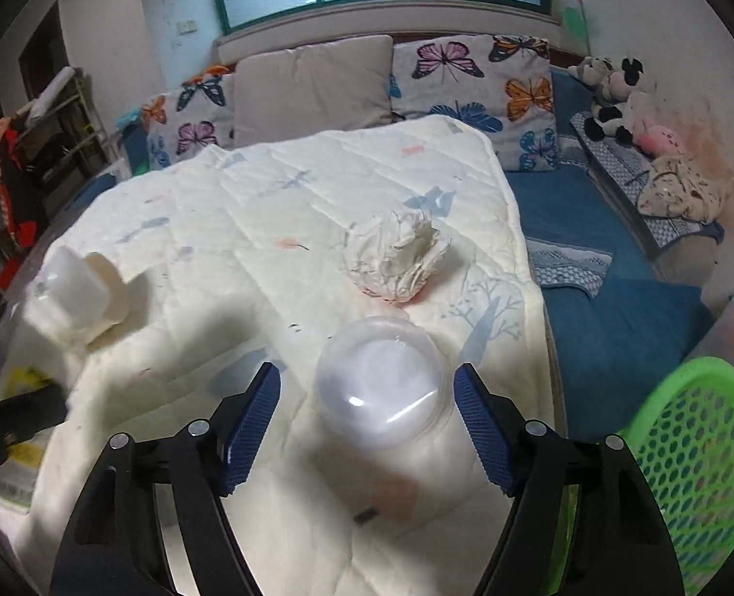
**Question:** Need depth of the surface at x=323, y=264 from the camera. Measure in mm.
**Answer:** Looks like 204 millimetres.

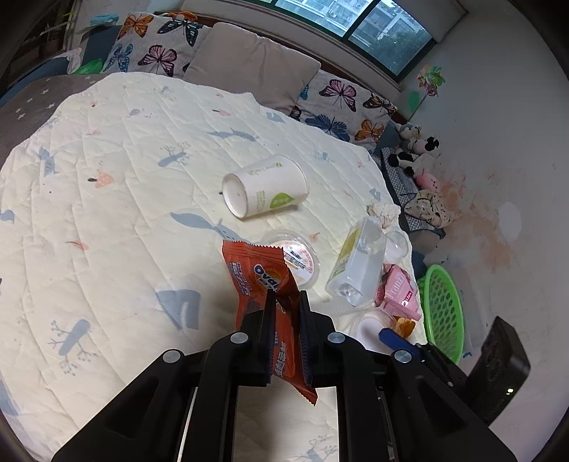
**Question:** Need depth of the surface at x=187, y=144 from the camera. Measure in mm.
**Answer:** Looks like 282 millimetres.

